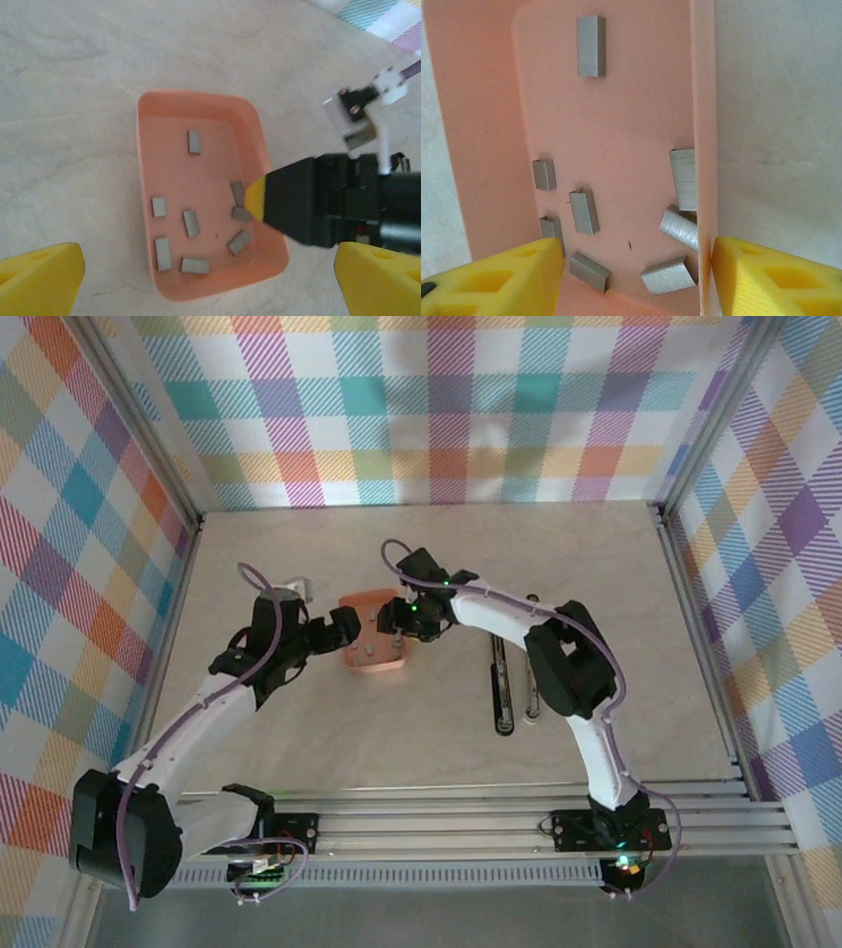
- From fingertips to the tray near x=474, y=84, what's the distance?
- roughly 12.4 cm
